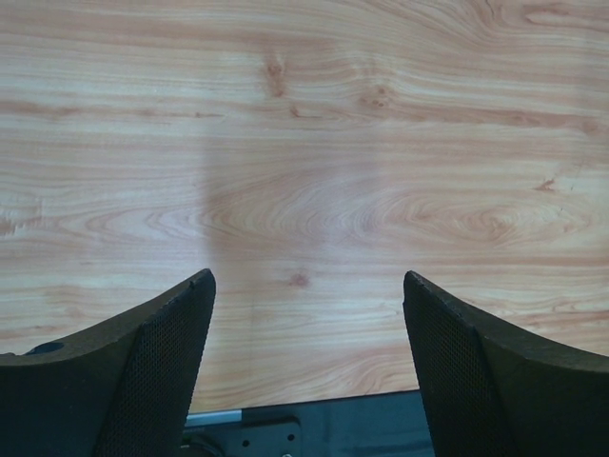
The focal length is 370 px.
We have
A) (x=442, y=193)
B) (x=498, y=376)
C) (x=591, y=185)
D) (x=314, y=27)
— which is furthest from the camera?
(x=591, y=185)

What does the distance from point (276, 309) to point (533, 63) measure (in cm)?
32.9

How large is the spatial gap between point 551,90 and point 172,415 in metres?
0.411

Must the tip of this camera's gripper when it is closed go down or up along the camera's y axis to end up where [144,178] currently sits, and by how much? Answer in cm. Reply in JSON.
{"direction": "up", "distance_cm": 6.1}

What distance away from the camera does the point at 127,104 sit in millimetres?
275

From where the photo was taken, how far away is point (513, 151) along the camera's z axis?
351 millimetres

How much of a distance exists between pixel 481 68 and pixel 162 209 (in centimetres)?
30.5

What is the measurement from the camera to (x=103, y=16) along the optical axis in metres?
0.264

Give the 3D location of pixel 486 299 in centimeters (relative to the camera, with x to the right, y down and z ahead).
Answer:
(17.5, 6.8, 36.8)

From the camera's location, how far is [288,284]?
322mm

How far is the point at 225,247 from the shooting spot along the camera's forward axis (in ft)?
1.003

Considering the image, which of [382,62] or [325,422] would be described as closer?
[382,62]

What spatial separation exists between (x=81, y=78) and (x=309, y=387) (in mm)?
312

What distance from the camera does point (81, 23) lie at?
0.859 feet

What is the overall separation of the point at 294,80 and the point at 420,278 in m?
0.222

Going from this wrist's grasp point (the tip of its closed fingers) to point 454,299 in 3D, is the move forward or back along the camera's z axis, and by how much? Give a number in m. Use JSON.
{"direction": "back", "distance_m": 0.035}

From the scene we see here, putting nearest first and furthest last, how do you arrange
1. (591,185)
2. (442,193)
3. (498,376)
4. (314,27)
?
(498,376), (314,27), (442,193), (591,185)

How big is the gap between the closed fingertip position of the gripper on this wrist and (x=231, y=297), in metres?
0.180

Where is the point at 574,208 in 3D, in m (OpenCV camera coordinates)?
(0.270, -0.023, 0.376)

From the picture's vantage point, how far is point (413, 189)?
33.5cm

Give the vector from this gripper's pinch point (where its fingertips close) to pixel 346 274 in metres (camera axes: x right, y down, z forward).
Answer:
(0.033, 0.018, 0.183)

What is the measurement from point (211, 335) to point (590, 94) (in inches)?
16.77

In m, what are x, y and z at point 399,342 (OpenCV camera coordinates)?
(0.084, 0.106, 0.353)

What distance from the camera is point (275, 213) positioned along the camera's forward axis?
311 millimetres

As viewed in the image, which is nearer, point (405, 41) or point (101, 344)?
point (101, 344)

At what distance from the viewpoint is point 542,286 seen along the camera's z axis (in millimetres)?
380
